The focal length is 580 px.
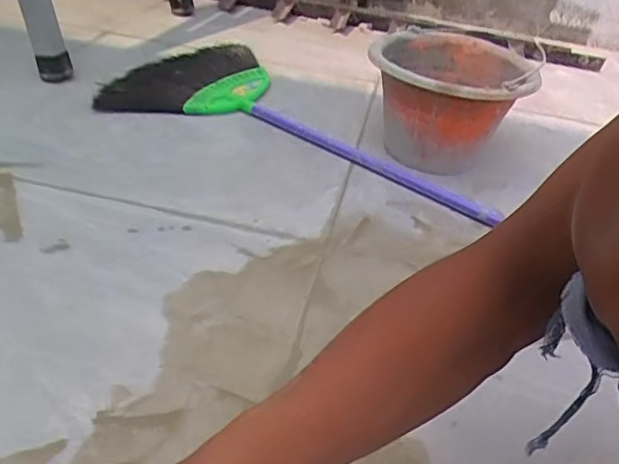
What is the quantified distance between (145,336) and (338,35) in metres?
1.11

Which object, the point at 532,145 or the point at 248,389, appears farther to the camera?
the point at 532,145

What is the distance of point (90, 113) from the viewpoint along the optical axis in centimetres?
92.1

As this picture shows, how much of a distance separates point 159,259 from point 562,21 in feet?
4.68

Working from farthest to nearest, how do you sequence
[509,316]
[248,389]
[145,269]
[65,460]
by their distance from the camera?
[145,269]
[248,389]
[65,460]
[509,316]

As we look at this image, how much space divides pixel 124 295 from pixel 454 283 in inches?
15.30

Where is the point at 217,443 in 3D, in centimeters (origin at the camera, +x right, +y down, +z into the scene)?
(-5.0, 11.6, 31.9)

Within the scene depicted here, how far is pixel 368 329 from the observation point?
35.9cm

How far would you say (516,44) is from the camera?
1440 mm

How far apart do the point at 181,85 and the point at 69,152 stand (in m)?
0.25

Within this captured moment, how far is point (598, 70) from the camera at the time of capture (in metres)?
1.43

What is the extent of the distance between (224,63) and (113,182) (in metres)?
0.46

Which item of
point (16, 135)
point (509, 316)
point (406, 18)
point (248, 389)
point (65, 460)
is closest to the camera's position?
point (509, 316)

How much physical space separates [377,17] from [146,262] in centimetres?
118.4

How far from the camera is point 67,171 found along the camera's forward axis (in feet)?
2.58

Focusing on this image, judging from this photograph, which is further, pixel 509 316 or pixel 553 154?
pixel 553 154

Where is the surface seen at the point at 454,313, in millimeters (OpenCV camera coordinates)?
(88, 49, 353)

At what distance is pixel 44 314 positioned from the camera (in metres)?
0.58

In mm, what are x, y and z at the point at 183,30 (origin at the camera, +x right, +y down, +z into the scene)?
(-282, -453, 1312)

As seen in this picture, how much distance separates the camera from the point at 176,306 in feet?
2.01

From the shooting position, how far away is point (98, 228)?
2.325 ft

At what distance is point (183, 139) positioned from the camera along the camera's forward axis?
91.2 centimetres

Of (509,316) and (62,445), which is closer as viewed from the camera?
(509,316)
